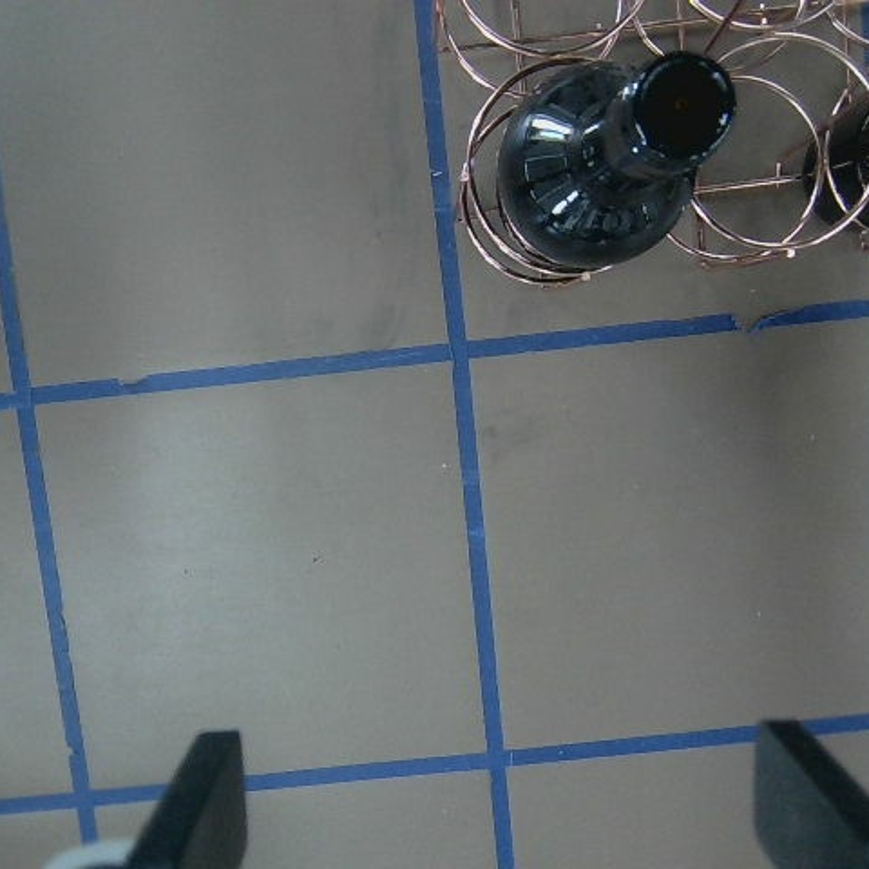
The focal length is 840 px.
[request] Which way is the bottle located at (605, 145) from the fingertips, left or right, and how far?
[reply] right 4.0 centimetres
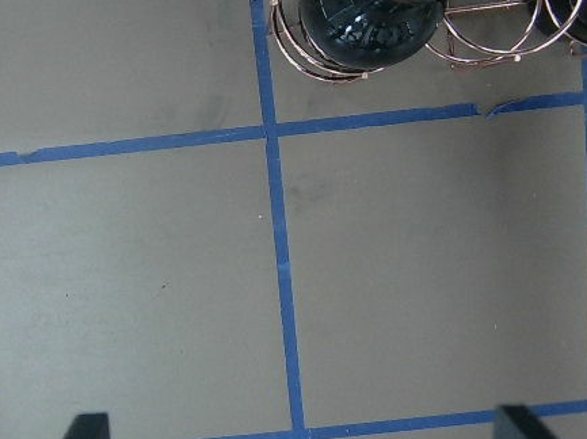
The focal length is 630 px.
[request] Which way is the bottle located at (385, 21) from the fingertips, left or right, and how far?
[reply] right 5.0 centimetres
